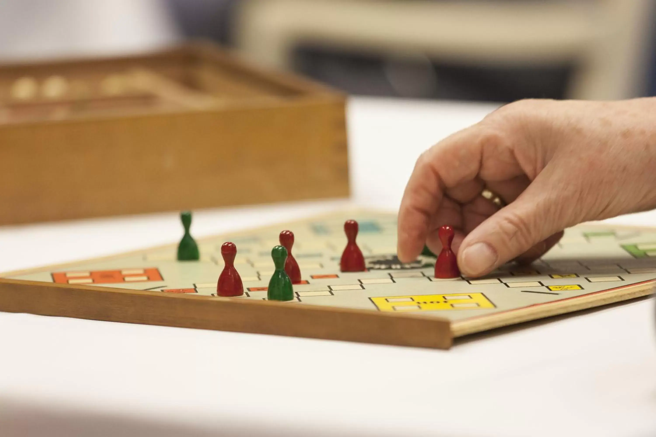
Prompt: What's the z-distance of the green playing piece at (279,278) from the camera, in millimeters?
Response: 634 millimeters

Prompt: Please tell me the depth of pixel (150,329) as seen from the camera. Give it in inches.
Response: 25.1 inches

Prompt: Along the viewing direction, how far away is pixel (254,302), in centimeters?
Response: 62.4 centimeters

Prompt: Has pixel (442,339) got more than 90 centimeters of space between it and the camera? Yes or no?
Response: no

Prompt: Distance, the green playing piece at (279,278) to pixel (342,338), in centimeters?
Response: 4.6 centimeters

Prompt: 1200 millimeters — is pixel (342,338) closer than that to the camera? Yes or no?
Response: yes

